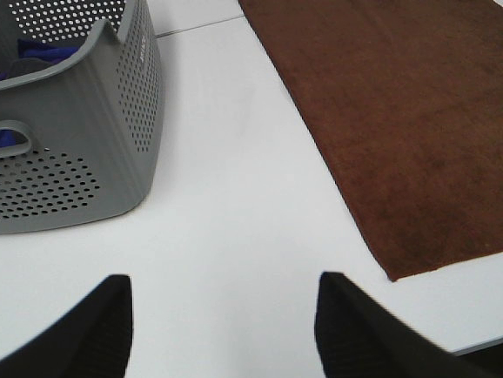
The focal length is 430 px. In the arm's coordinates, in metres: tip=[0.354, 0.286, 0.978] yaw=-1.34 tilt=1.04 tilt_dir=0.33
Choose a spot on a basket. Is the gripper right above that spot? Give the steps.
Basket: at (83, 115)
Spot straight below the gripper: below the image
Offset right in the image ≈ -0.129 m
Offset up in the image ≈ 0.218 m
Image right, in the arm's axes = (cos(yaw), sin(yaw)) = (cos(-1.34), sin(-1.34)) = (0.229, -0.973)
Image up, in the arm's axes = (-sin(yaw), cos(yaw)) = (0.973, 0.229)
Move = offset right × image right + offset up × image up = -0.129 × (0.229, -0.973) + 0.218 × (0.973, 0.229) = (0.183, 0.175) m
Goal = tip + move = (0.354, 0.286) + (0.183, 0.175) = (0.537, 0.461) m
Distance to move = √(0.183² + 0.175²) = 0.253 m
Lined up (within 0.02 m)? 0.253 ≥ 0.02, so no
